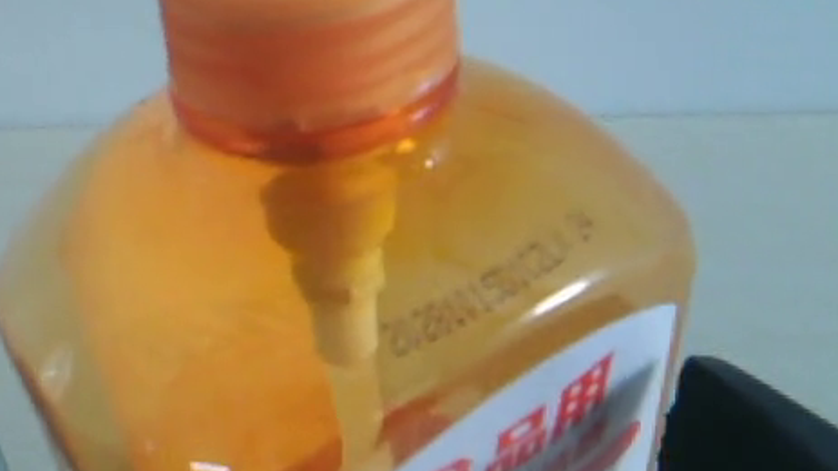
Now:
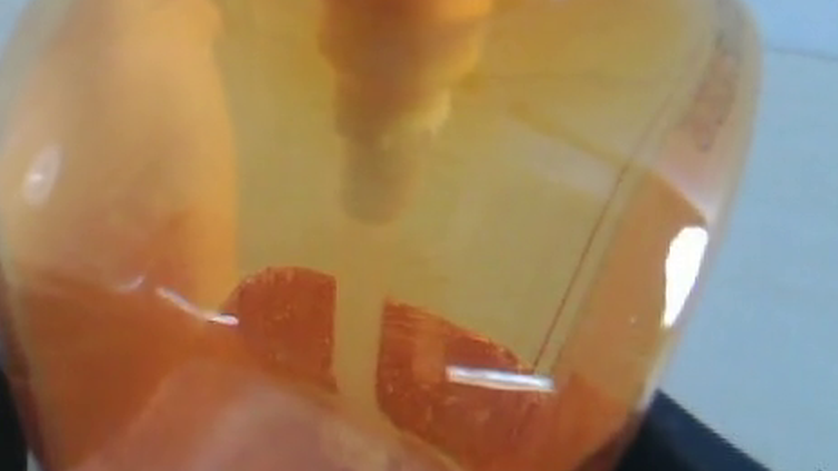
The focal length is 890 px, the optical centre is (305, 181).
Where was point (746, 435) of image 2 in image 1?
out of view
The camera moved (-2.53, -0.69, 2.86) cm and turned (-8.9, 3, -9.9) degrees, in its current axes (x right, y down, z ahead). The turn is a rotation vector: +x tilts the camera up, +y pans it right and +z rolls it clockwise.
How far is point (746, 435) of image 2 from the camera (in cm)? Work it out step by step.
Match in image 1: out of view, so can't triangulate
Estimated depth ≈ 29.2 cm
